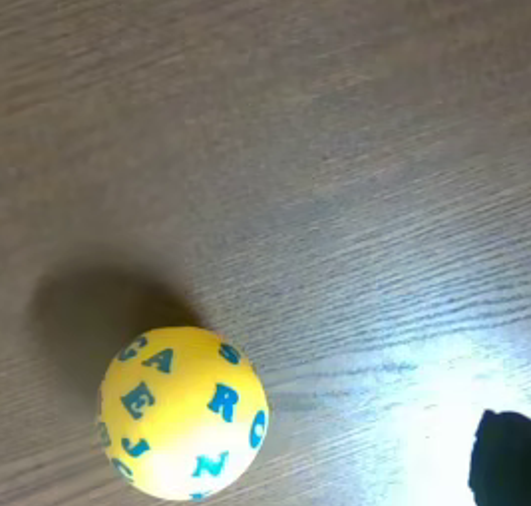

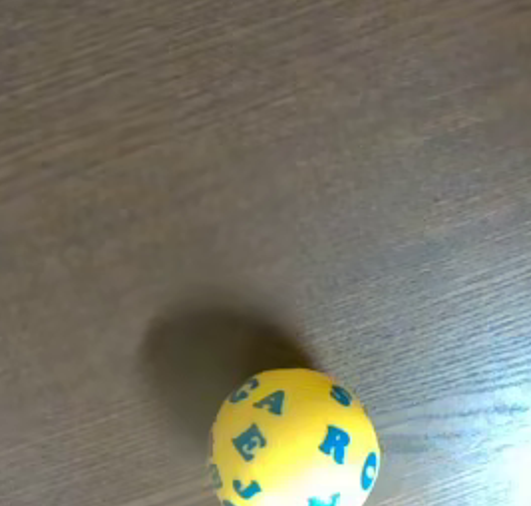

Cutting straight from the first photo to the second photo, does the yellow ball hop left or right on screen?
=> Right.
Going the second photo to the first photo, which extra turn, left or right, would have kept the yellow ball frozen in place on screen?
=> Left.
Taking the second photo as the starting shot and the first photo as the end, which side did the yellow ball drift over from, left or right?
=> Right.
